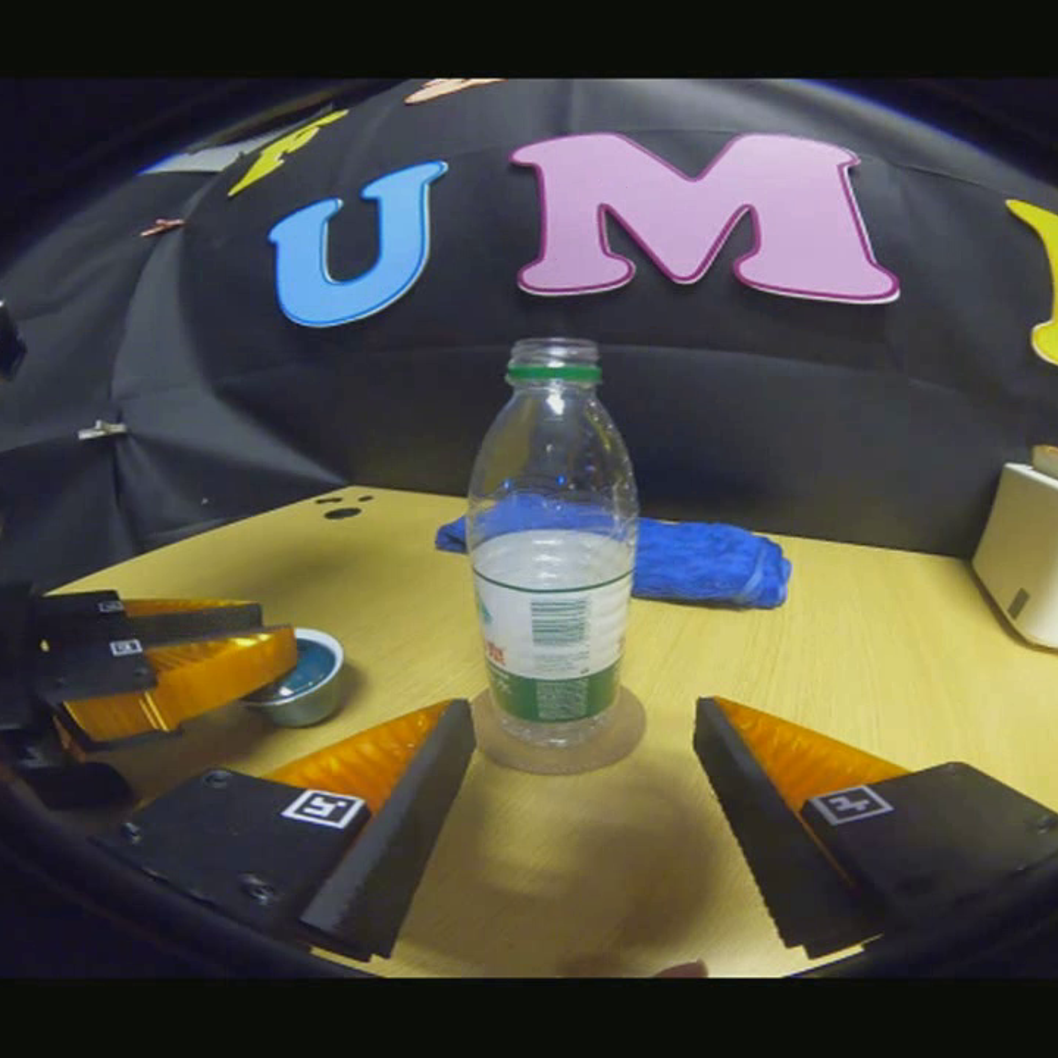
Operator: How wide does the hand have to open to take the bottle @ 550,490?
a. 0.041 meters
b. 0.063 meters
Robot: b. 0.063 meters
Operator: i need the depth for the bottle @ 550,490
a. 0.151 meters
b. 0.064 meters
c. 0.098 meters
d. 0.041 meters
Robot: a. 0.151 meters
